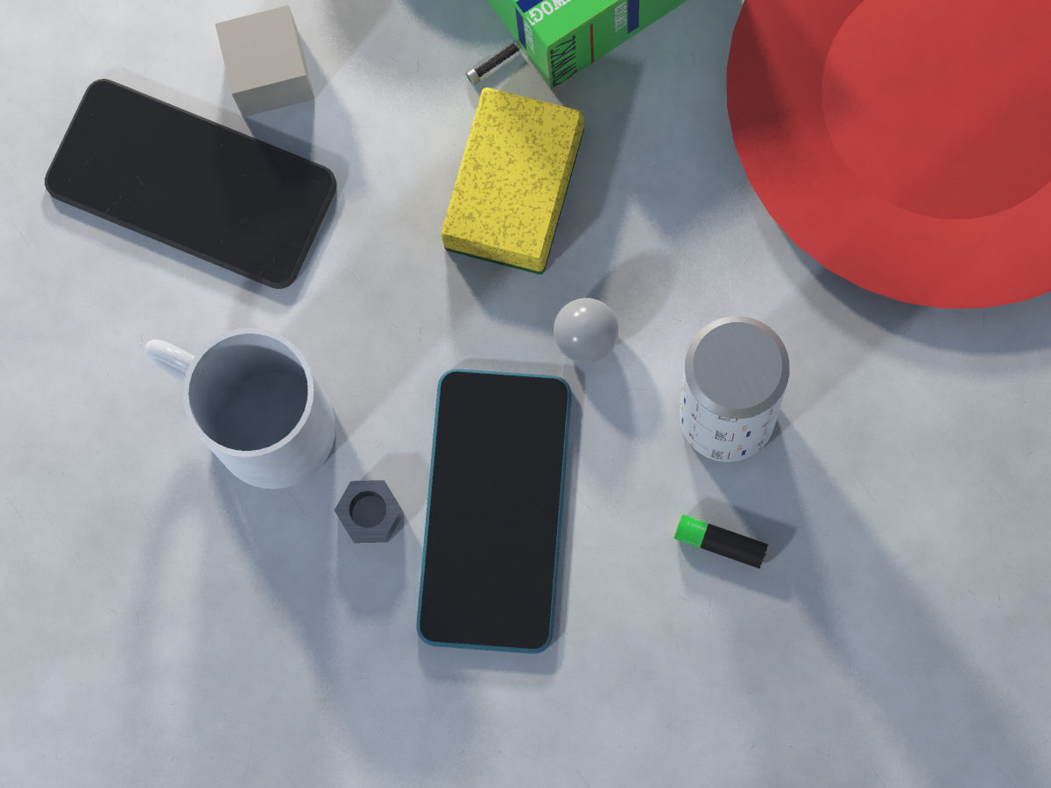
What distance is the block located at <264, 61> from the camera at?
1.42 m.
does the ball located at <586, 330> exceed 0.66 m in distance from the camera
Yes.
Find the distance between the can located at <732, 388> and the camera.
1.28 m.
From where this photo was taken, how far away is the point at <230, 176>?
1.44 m.
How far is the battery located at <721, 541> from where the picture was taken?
1.38 m.
